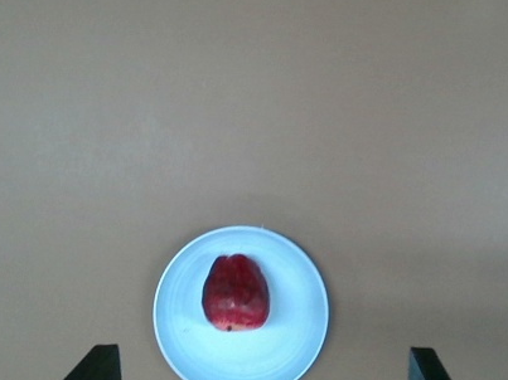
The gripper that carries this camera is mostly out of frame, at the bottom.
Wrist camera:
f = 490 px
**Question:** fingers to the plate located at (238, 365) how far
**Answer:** approximately 43.3 cm

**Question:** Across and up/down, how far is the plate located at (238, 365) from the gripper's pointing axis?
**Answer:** 5.6 cm to the left, 17.6 cm down

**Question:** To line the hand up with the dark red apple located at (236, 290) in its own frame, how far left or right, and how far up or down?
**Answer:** 5.2 cm to the left, 7.0 cm down

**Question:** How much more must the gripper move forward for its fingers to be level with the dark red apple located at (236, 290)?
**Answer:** approximately 34.0 cm

